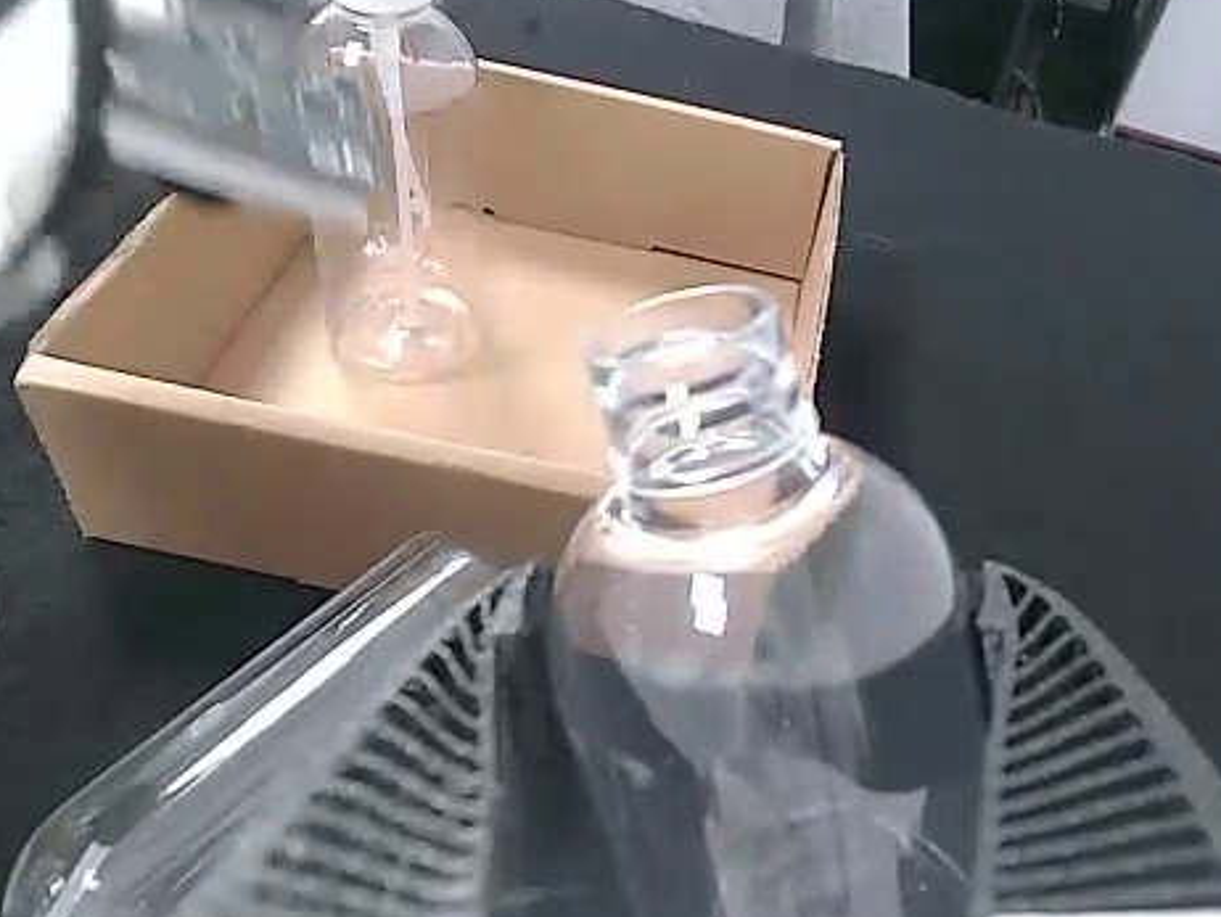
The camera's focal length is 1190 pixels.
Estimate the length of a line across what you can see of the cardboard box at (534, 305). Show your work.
Real size ≈ 19.0 cm
Edge pixels: (70, 500), (842, 176)
Size in pixels = √((842 - 70)² + (500 - 176)²) = 837 px
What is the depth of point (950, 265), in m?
0.368
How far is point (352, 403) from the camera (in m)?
0.297
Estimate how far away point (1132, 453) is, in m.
0.323
